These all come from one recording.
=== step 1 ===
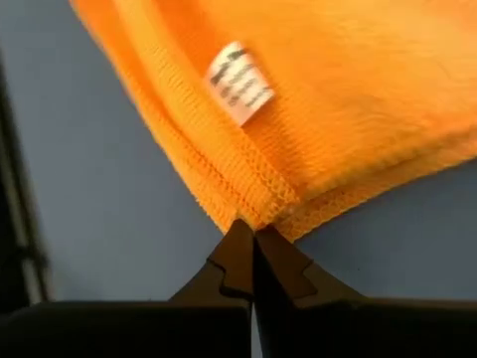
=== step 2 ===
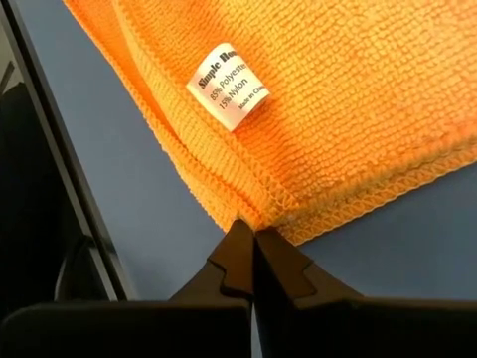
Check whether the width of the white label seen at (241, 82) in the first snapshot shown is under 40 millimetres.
Yes
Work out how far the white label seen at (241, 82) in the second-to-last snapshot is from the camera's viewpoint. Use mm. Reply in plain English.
The camera is 104 millimetres from the white label seen at (241, 82) in the second-to-last snapshot.
